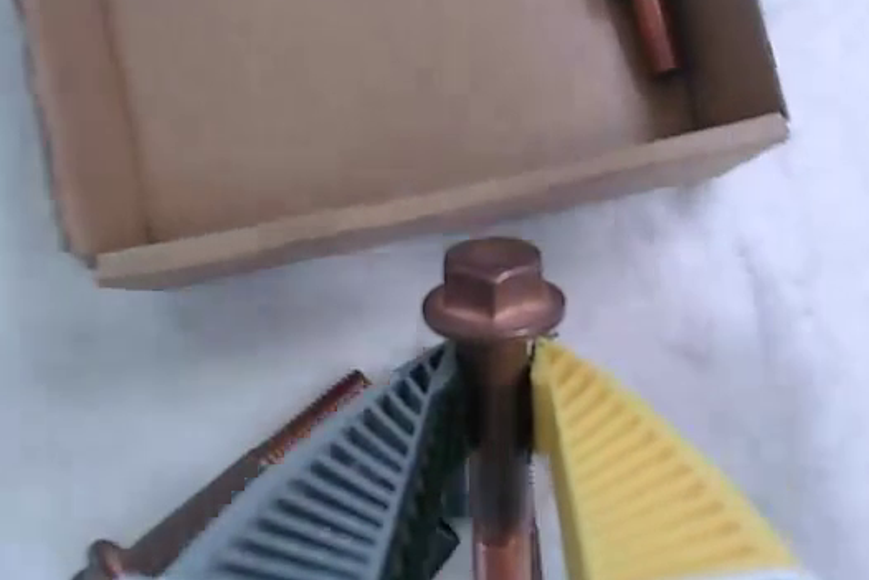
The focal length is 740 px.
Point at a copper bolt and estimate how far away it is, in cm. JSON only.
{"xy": [494, 304], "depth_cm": 11.0}
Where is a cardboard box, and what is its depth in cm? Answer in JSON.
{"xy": [314, 43], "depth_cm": 20.4}
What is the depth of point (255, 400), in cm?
18.5
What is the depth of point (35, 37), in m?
0.148
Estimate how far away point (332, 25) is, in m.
0.206
